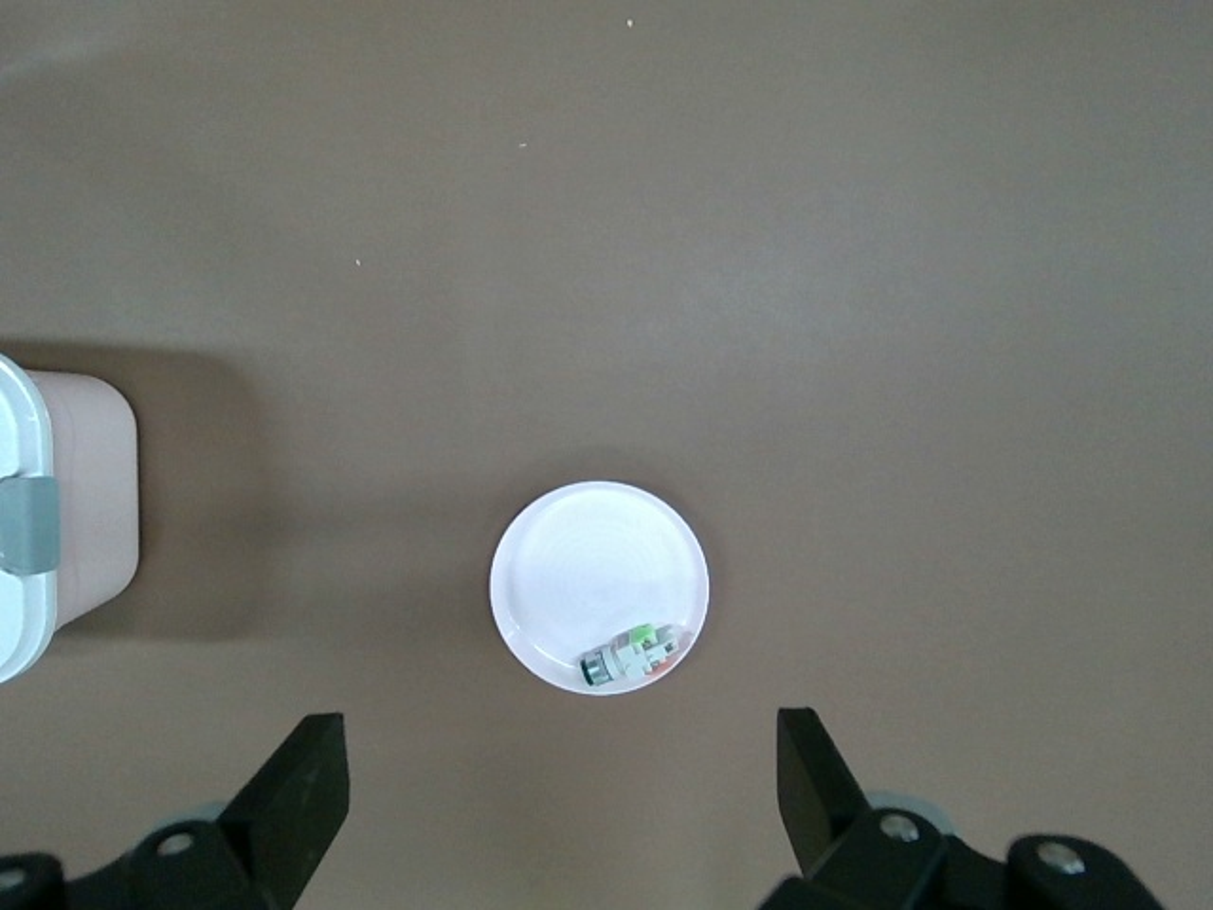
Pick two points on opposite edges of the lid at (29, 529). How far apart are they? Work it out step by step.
Actual size ≈ 19.8 cm
Edges: (29, 378), (29, 666)
Size in pixels = 666 − 378 = 288 px
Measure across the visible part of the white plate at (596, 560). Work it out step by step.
Actual size ≈ 18.3 cm
Edges: (491, 588), (707, 588)
Size in pixels = 707 − 491 = 216 px
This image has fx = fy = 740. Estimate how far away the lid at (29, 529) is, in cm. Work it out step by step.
Distance from the camera = focal length × actual size ÷ size in pixels = 740 × 19.8 ÷ 288 = 50.9 cm
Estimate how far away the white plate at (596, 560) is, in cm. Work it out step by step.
Distance from the camera = focal length × actual size ÷ size in pixels = 740 × 18.3 ÷ 216 = 62.7 cm
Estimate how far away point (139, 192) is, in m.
0.605
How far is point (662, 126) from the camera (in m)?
0.592
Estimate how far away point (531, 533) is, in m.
0.627
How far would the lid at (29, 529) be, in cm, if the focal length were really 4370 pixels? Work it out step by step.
Distance from the camera = focal length × actual size ÷ size in pixels = 4370 × 19.8 ÷ 288 = 300.4 cm
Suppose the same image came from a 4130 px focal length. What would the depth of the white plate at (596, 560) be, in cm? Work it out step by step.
Distance from the camera = focal length × actual size ÷ size in pixels = 4130 × 18.3 ÷ 216 = 349.9 cm
